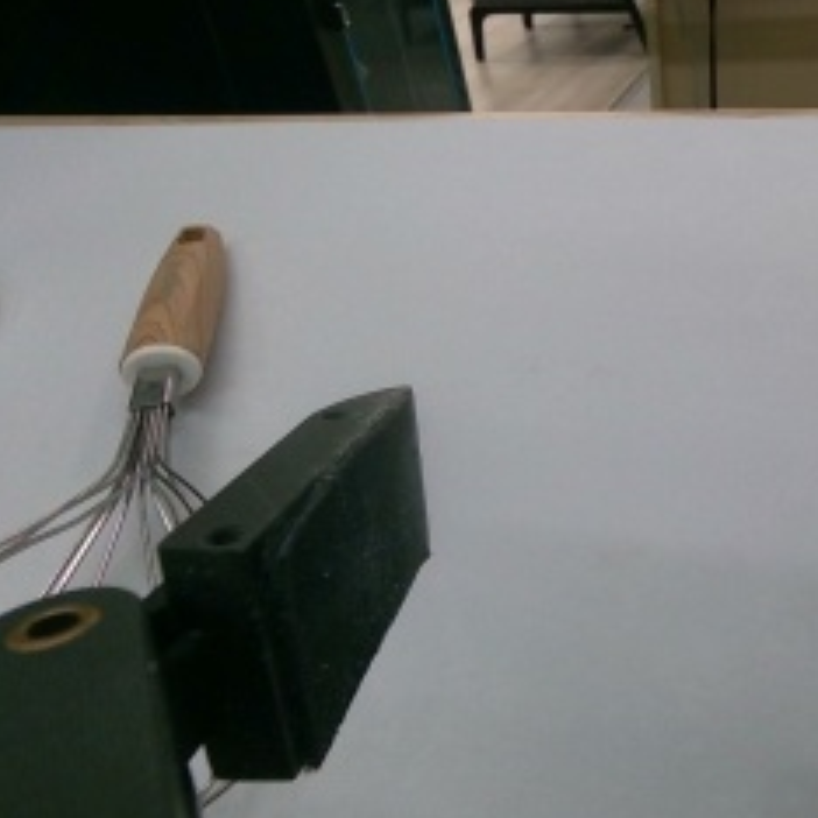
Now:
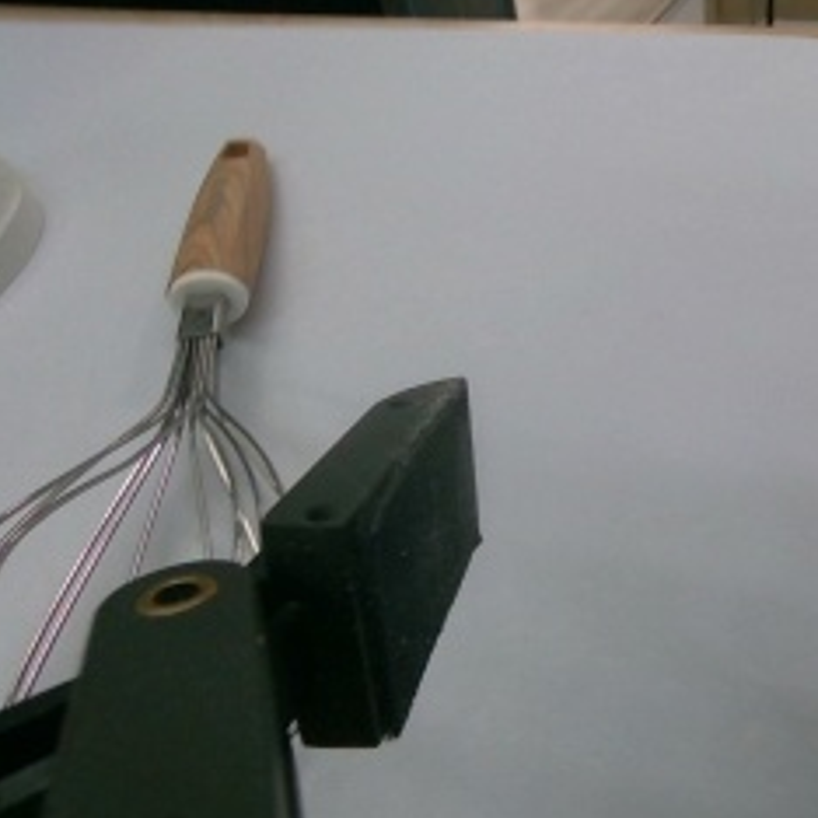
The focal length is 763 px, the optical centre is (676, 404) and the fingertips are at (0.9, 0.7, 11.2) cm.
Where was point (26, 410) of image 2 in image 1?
out of view
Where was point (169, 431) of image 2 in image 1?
[119, 494]
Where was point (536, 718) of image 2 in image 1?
[483, 751]
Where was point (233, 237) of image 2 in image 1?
[186, 314]
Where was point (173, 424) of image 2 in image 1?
[123, 488]
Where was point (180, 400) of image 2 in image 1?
[130, 465]
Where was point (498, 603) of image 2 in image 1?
[444, 640]
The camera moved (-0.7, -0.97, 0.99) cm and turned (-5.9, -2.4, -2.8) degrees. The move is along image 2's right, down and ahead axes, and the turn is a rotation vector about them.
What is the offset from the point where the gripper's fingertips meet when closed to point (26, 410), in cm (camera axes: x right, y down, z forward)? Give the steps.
Match in image 1: out of view, so can't triangulate
Estimated depth ≈ 20.3 cm
Right of the camera ≈ -17.5 cm
Down from the camera ≈ 0.2 cm
From the fingertips = (right, down, depth) − fingertips = (-17.5, 0.2, 20.3) − (0.9, 0.7, 11.2) = (-18.4, -0.5, 9.1) cm
Would closing now pinch that exact spot? no
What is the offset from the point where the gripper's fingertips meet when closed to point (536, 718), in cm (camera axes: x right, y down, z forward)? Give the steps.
Match in image 1: (483, 751)
Lens distortion: small
With the camera's turn undone = (483, 751) rotated by (5.9, 2.4, 2.8) degrees = (510, 649)
Parallax in y = 649 − 718 = -69 px
Pixels from centre = 649 − 404 = 245 px
Depth = (focal length × move down − pixels from centre × move ahead) ÷ parallax = (763 × (-0.97) − 245 × 0.99) ÷ (-69) = (-740.11 − 242.55) ÷ (-69) = -982.66 ÷ (-69) = 14.2 cm
Right of the camera = (x − centre x) × depth ÷ focal length = (536 − 676) × 14.2 ÷ 763 = -2.6 cm
Down from the camera = (y − centre y) × depth ÷ focal length = (718 − 404) × 14.2 ÷ 763 = 5.8 cm
From the fingertips = (right, down, depth) − fingertips = (-2.6, 5.8, 14.2) − (0.9, 0.7, 11.2) = (-3.5, 5.1, 3.0) cm
Would closing now pinch that exact spot? no
